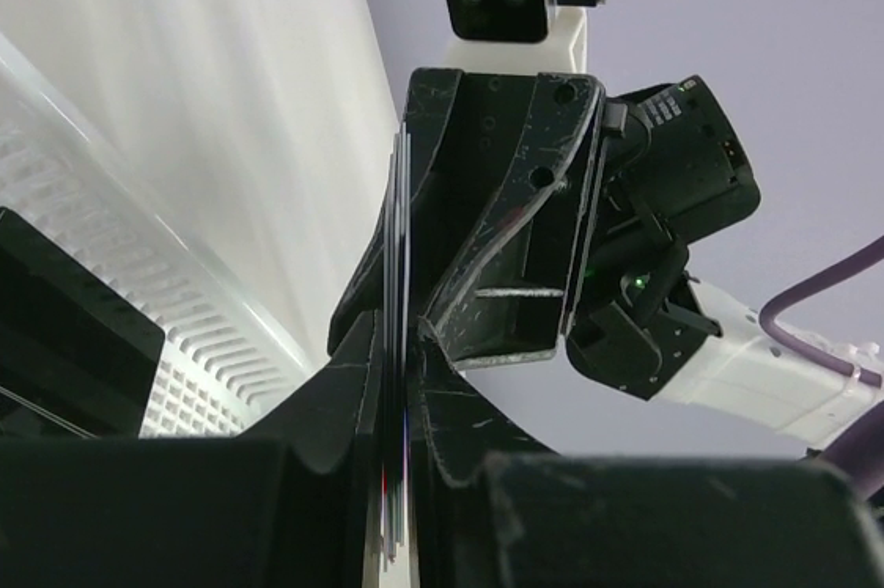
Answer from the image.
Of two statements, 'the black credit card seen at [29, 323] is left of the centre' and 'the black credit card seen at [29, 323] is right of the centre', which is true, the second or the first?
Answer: the first
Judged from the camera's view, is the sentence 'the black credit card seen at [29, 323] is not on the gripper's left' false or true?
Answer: false
